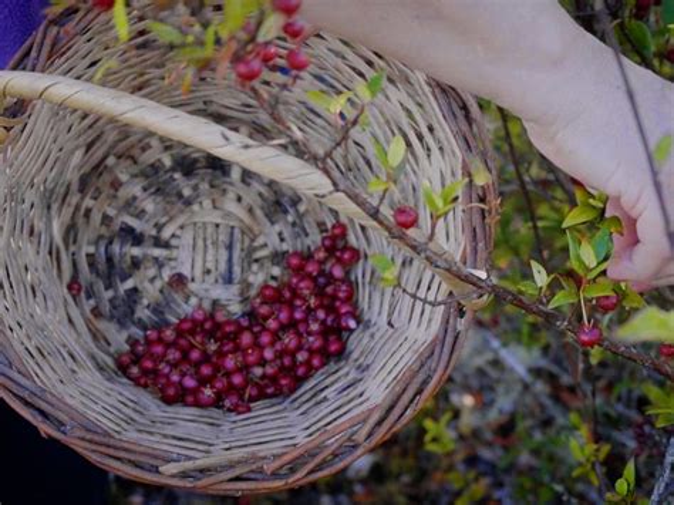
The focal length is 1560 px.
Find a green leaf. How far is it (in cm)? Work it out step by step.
Position in the image: (575, 253)
Edge pixels: (569, 232), (580, 273)
Size in pixels = sqrt((580 - 569)**2 + (273 - 232)**2) = 42 px
Actual size ~ 2.0 cm
Depth = focal length * actual size / size in pixels = 1560 * 2.0 / 42 = 74.3 cm
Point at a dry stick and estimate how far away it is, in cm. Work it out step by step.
Position in the image: (523, 187)
Edge pixels: (499, 107), (546, 268)
Size in pixels = sqrt((546 - 499)**2 + (268 - 107)**2) = 168 px
Actual size ~ 9.7 cm
Depth = focal length * actual size / size in pixels = 1560 * 9.7 / 168 = 90.1 cm
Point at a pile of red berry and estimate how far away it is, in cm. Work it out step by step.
Position in the image: (253, 337)
Edge pixels: (140, 386), (353, 286)
Size in pixels = sqrt((353 - 140)**2 + (386 - 286)**2) = 235 px
Actual size ~ 14.2 cm
Depth = focal length * actual size / size in pixels = 1560 * 14.2 / 235 = 94.3 cm
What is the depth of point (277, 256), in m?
0.986
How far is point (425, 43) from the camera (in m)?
0.733
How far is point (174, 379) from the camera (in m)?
0.917
